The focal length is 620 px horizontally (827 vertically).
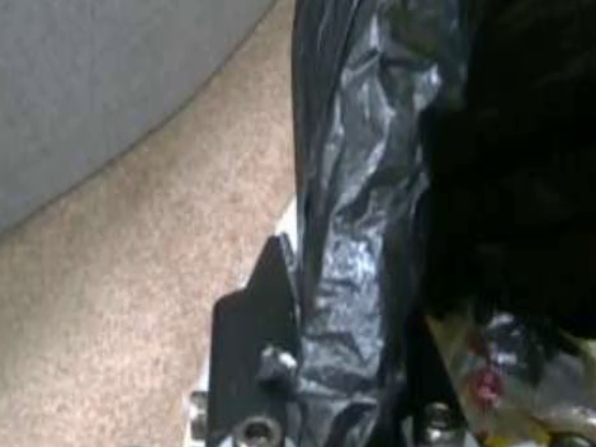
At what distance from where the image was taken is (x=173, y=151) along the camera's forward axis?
20.17 inches

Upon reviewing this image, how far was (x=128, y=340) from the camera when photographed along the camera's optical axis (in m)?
0.431

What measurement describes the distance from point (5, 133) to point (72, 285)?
0.099m

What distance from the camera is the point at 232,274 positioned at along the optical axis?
456 mm

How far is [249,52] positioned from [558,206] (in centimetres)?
38.9

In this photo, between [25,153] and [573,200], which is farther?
[25,153]

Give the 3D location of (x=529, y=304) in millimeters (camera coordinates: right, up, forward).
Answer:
(78, -21, 218)

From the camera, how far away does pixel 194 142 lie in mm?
514

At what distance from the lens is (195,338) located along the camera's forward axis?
432 mm

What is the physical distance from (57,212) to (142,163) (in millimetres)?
77

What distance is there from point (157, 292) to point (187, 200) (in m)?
0.066

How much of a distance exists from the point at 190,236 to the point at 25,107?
0.470 feet

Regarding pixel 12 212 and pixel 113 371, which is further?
pixel 12 212

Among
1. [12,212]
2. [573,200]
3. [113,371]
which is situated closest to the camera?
[573,200]

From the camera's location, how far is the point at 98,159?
1.657 ft

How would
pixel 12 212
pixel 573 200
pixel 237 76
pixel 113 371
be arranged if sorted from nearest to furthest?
pixel 573 200 < pixel 113 371 < pixel 12 212 < pixel 237 76

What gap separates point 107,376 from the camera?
0.419 metres

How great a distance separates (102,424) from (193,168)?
17.5 centimetres

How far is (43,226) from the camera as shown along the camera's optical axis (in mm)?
485

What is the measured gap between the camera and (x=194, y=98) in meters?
0.539

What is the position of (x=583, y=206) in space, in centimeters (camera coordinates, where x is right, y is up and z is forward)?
(9.0, 0.4, 20.8)

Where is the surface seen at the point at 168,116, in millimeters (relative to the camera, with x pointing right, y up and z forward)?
(-113, 69, 529)
